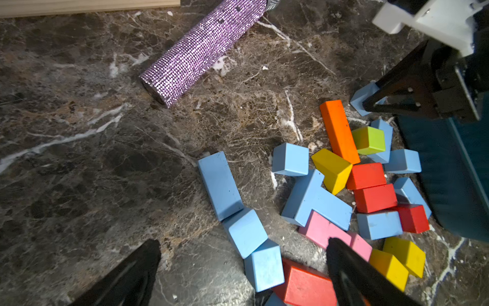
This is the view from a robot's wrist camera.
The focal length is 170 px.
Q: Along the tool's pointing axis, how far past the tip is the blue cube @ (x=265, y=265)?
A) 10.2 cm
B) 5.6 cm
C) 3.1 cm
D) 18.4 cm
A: C
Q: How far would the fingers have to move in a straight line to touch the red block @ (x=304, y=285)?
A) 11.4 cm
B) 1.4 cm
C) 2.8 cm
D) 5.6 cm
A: A
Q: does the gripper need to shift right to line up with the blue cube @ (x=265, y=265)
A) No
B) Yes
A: B
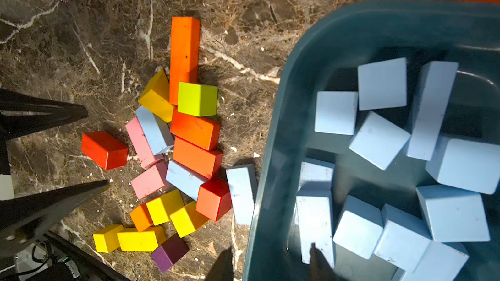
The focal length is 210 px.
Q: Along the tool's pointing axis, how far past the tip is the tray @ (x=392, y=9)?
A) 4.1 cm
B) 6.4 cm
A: B
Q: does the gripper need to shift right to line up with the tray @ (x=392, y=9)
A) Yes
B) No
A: A
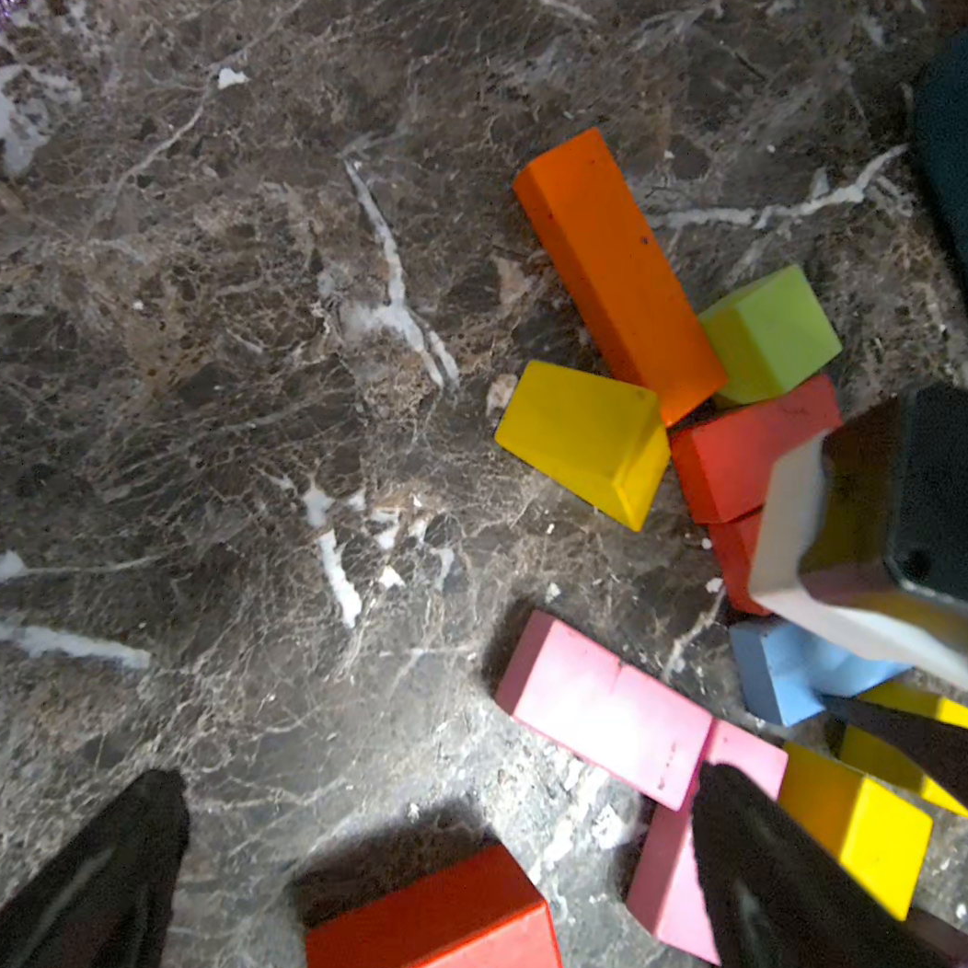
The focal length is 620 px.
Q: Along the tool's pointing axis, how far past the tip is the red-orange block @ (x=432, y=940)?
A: 1.9 cm
